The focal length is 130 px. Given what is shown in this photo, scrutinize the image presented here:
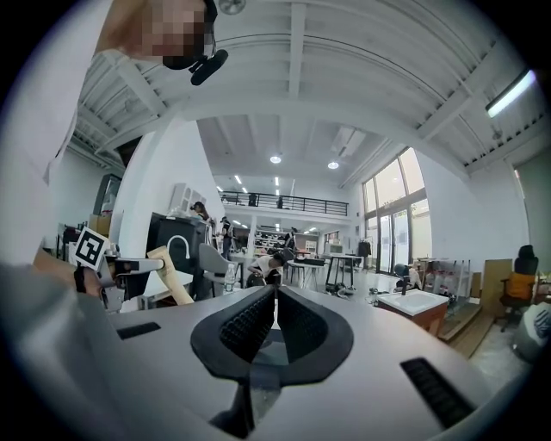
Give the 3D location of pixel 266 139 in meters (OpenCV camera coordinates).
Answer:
(-0.469, -3.850, 5.468)

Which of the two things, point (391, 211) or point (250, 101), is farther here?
point (391, 211)

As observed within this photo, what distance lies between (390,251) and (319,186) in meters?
4.759

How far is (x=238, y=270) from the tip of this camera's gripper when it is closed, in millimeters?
1495

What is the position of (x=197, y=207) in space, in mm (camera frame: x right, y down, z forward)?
(-1756, -324, 2634)

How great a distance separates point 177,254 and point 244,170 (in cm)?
622.7

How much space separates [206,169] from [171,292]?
12.978 feet

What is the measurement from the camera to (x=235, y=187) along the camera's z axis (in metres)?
7.294

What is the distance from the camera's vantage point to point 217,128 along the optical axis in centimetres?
477.5

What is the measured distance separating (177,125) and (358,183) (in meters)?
7.437

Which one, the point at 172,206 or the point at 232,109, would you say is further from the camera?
the point at 172,206

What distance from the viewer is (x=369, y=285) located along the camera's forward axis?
8.946 feet

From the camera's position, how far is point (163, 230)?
1.253 meters

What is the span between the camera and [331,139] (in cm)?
475.3

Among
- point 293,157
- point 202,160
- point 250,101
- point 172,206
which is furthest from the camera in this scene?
point 293,157

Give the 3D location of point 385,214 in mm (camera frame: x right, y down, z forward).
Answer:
(4281, -268, 4258)

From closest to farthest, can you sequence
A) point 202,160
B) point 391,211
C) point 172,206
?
point 172,206
point 202,160
point 391,211

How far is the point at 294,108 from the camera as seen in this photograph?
1.171 meters

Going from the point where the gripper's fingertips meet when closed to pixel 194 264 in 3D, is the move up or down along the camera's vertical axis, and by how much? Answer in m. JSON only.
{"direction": "down", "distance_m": 0.444}

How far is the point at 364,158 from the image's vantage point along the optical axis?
4.666m

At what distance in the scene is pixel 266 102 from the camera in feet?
3.725

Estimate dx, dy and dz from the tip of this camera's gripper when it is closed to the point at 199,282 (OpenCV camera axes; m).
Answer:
(-0.934, 0.684, 1.265)

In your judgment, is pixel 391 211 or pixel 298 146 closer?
pixel 391 211

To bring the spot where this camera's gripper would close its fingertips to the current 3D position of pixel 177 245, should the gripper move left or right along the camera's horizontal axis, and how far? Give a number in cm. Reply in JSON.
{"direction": "left", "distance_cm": 110.3}

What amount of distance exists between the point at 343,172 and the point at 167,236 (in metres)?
7.670

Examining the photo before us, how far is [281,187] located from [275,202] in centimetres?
98.3

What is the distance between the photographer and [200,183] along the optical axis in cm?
318.4
